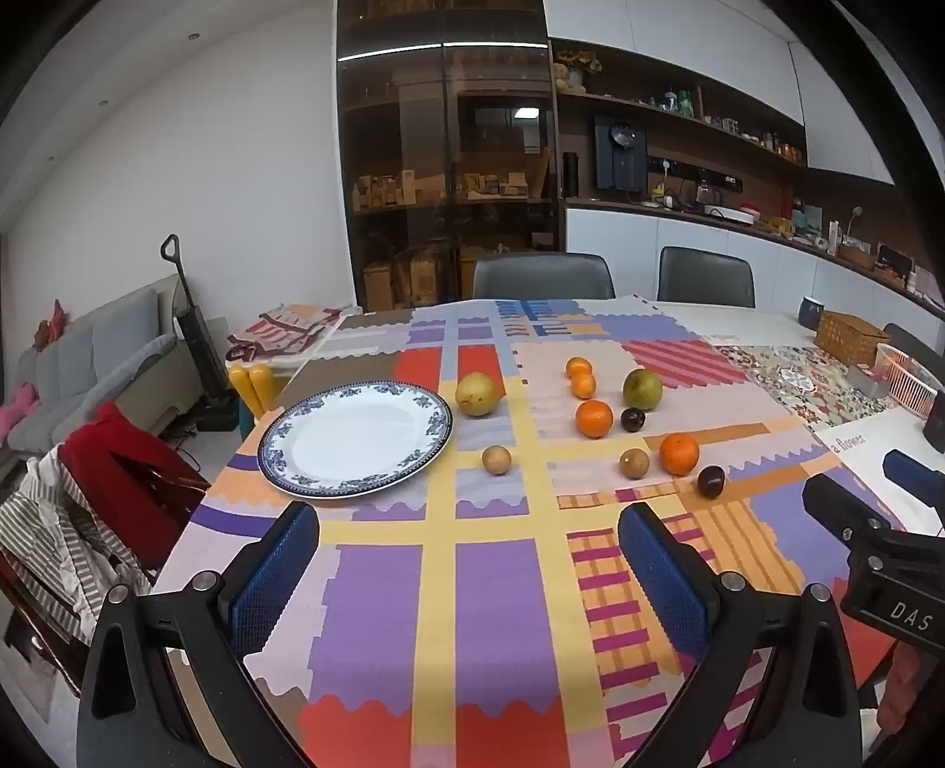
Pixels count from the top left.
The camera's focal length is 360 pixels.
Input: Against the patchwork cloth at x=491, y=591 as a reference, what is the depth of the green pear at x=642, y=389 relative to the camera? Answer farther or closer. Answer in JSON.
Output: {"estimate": "farther"}
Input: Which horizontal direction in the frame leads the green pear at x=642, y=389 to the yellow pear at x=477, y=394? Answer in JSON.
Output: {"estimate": "left"}
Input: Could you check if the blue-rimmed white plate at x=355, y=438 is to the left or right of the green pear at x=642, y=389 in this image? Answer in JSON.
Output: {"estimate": "left"}
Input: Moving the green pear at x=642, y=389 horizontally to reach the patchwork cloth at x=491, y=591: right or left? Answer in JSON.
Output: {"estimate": "left"}
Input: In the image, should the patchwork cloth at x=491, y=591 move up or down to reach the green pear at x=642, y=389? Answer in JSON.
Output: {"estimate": "up"}
